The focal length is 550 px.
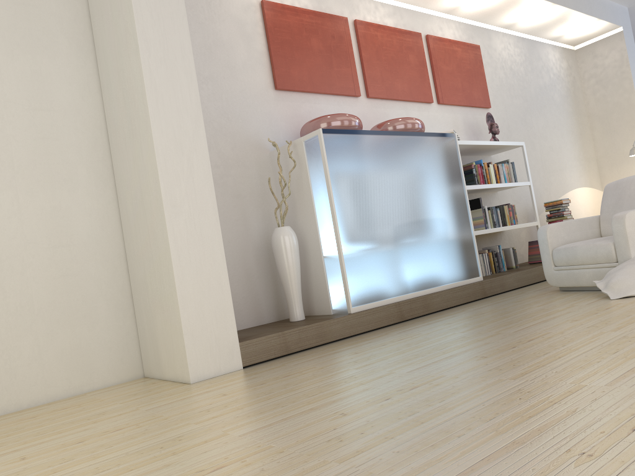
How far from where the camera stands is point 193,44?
4.32 metres

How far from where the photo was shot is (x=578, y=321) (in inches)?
122

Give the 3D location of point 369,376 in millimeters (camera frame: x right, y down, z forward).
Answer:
(246, 652, 2586)

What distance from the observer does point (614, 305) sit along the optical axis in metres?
3.43

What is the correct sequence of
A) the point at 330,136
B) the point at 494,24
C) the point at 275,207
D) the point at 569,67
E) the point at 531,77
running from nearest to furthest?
the point at 330,136, the point at 275,207, the point at 494,24, the point at 531,77, the point at 569,67

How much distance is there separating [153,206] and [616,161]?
740 cm

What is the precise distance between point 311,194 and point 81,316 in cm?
184

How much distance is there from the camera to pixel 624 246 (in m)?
3.95

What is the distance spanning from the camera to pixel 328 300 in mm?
4218

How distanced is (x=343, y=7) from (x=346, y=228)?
257 centimetres

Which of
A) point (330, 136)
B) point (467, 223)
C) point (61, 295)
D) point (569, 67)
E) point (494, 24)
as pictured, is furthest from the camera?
point (569, 67)

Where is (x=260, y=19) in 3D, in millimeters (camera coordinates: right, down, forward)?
(-492, -1896, 4769)

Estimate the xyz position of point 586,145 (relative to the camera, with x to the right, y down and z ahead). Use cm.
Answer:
(407, -139, 831)

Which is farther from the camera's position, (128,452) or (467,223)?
(467,223)

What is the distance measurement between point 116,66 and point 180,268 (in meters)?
1.43

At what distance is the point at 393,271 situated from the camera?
4373 millimetres

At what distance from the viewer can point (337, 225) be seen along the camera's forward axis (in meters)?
4.07

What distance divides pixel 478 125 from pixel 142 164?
4.49 meters

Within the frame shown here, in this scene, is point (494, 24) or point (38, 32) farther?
point (494, 24)

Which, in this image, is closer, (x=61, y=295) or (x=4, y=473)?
(x=4, y=473)

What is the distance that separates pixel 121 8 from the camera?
11.2 feet

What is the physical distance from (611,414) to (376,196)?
295 centimetres

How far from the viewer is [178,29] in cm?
344
